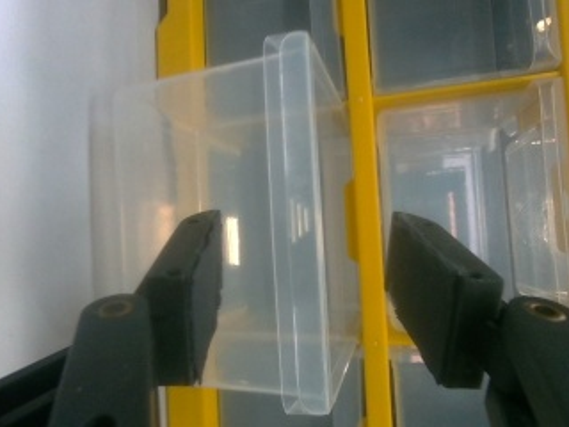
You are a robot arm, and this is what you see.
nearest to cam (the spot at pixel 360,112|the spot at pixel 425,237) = The spot at pixel 425,237.
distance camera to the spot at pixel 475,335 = 7 centimeters.
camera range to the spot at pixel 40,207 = 14 centimeters.
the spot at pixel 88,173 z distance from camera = 17 centimeters.
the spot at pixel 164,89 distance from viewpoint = 16 centimeters.
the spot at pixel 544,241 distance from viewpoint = 18 centimeters.
